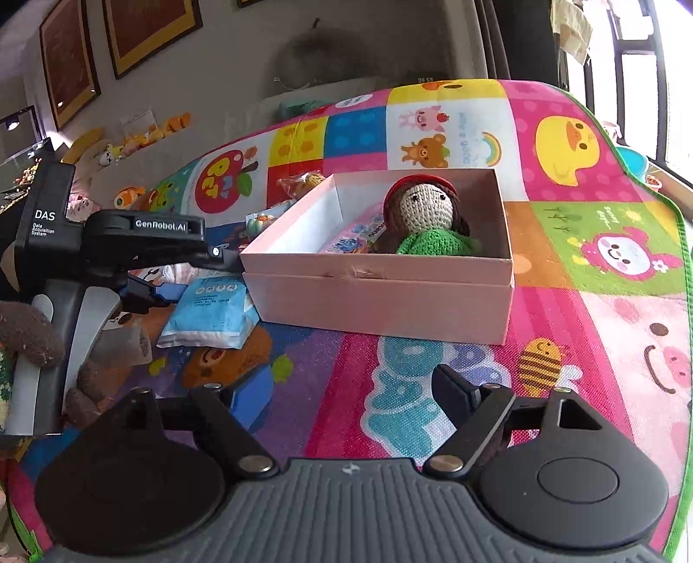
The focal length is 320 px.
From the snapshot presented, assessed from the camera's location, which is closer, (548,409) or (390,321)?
(548,409)

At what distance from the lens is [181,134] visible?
115.9cm

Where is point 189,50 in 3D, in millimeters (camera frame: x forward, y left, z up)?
(1076, 778, 1173)

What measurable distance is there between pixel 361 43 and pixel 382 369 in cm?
127.0

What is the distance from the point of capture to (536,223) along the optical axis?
0.328 m

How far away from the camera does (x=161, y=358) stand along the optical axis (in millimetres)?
256

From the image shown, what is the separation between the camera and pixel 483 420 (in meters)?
0.074

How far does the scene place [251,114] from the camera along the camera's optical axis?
105.5 cm

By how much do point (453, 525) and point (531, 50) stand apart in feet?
3.658

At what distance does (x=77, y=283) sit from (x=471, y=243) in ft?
0.966

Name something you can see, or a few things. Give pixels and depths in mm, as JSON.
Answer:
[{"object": "pink box", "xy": [381, 294], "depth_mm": 209}, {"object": "crochet doll", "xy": [427, 216], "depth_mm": 269}, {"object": "flat colourful packet", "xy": [351, 240], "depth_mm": 314}]

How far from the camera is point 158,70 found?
115.1cm

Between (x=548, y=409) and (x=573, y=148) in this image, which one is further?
(x=573, y=148)

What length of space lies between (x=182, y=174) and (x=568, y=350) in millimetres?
703

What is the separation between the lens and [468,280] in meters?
0.182

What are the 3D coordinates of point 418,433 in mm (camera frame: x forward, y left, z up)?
(166, -37, -78)

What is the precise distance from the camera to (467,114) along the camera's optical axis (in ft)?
1.331

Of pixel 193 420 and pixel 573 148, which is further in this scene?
pixel 573 148
